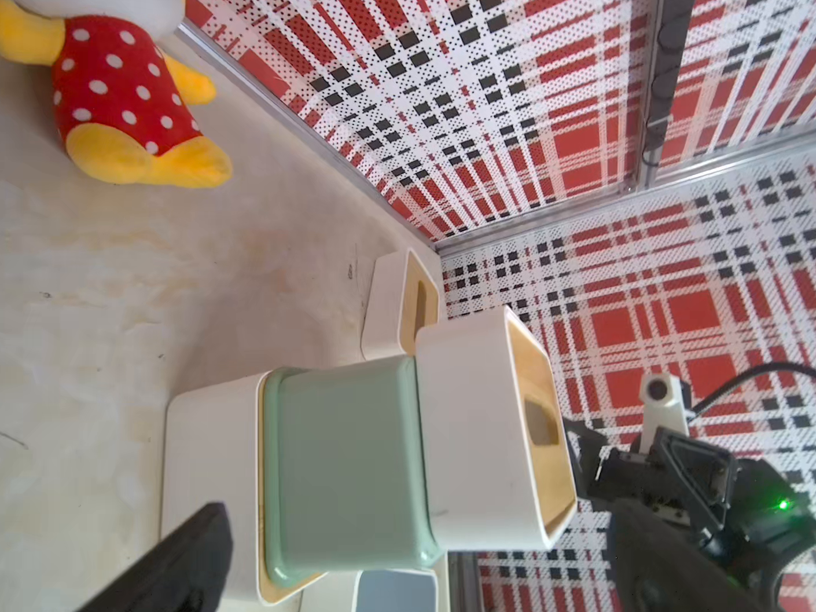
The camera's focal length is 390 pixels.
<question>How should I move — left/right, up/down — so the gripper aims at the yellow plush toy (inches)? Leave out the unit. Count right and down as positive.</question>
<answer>[-8.4, -5.0]</answer>
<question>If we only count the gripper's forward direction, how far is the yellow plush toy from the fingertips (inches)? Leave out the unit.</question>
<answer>9.0</answer>
